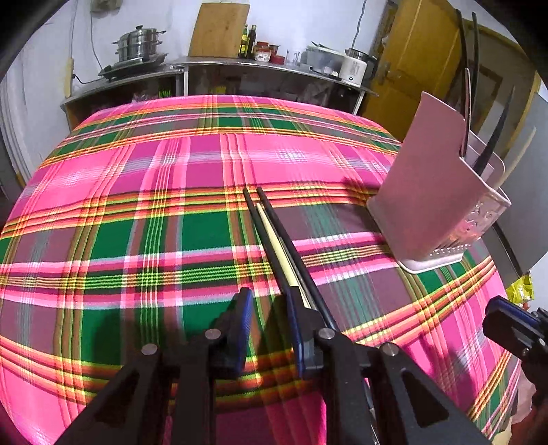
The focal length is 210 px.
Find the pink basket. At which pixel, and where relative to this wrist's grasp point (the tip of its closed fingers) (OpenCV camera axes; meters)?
(435,205), offset (0.131, -0.062, -0.002)

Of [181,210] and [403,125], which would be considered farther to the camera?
[403,125]

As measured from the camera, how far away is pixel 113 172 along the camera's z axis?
0.173 metres

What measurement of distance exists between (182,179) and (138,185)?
0.146 feet

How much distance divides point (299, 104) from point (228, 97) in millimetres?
166

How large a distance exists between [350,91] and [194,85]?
1.024m

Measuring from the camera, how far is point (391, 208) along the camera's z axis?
0.181 metres

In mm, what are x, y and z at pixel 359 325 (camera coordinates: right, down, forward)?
(61, 60, 128)

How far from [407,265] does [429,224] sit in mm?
45

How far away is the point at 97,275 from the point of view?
112 mm

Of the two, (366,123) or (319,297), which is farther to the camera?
(366,123)

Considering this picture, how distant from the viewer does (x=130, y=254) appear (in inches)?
5.04

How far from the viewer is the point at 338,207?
0.639 ft

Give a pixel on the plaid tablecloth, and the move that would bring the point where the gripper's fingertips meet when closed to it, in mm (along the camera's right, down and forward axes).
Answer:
[136,205], offset (-117, -65, 24)

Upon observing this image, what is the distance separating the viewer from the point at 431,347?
12.1 centimetres

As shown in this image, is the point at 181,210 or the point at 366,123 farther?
the point at 366,123

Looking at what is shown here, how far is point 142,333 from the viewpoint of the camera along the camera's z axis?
100 millimetres

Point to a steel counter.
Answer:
(228, 60)

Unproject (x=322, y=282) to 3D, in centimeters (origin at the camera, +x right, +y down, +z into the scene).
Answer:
(3.6, 3.1, 14.5)

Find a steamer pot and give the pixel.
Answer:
(140, 42)

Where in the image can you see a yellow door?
[417,61]

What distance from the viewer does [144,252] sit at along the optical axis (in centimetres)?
13.2
